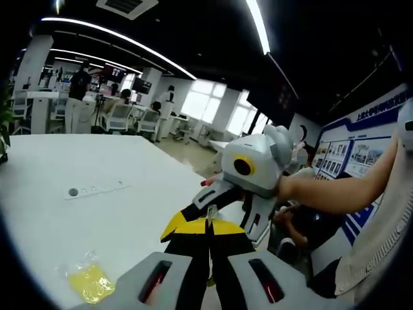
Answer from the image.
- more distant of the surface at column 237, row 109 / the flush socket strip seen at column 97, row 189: the surface at column 237, row 109
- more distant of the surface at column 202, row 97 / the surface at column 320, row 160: the surface at column 202, row 97
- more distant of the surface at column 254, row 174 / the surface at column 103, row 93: the surface at column 103, row 93
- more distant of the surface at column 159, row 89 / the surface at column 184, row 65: the surface at column 159, row 89
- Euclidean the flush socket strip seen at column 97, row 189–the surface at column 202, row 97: 5.54 m
